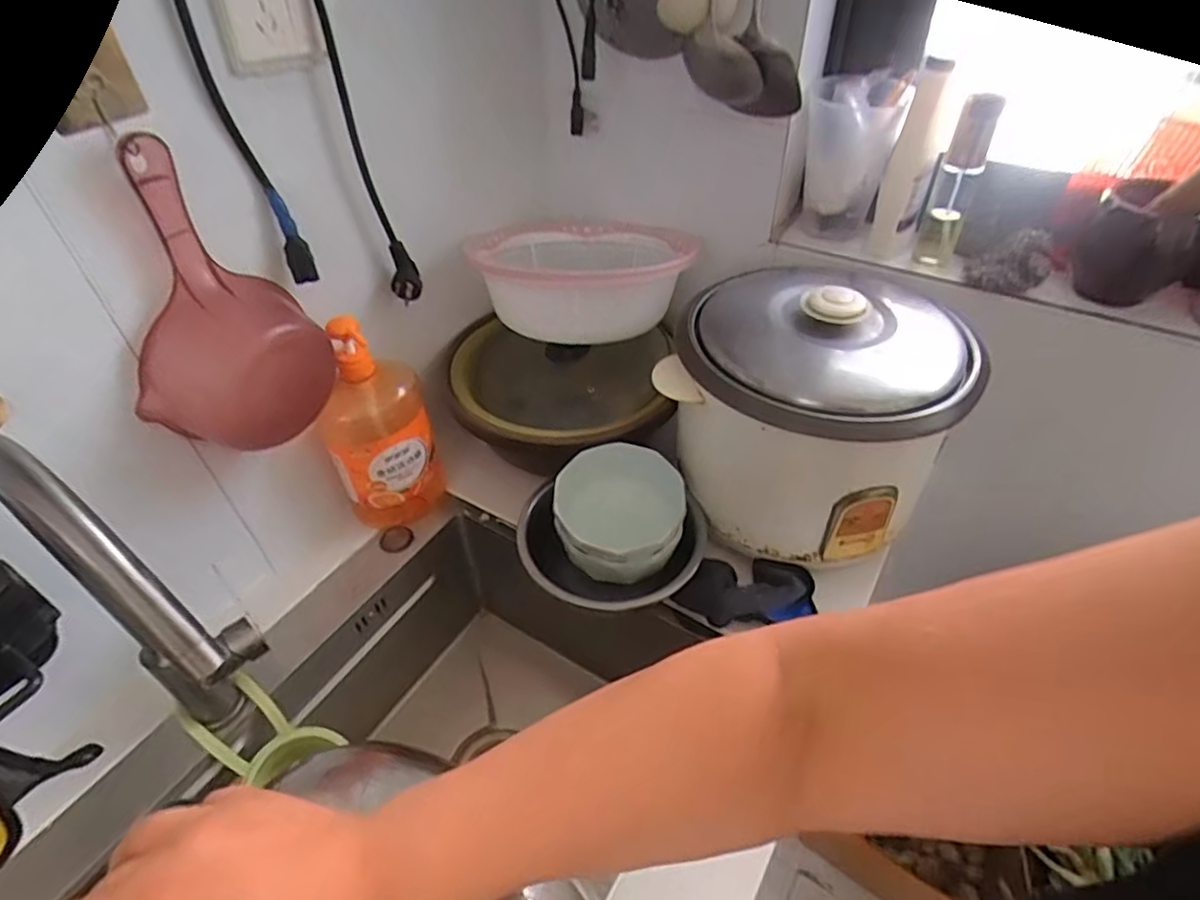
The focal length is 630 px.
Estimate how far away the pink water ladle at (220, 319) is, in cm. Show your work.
Endpoints: (158, 136), (182, 436)
True span ≈ 25.4 cm
Span in pixels = √((182 − 158)² + (436 − 136)²) = 301 px
Distance from the camera = focal length × true span / span in pixels = 630 × 25.4 / 301 = 53.2 cm
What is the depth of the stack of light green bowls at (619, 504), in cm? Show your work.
Endpoints: (619, 441), (619, 584)
True span ≈ 15.9 cm
Span in pixels = 584 − 441 = 143 px
Distance from the camera = focal length × true span / span in pixels = 630 × 15.9 / 143 = 70.0 cm
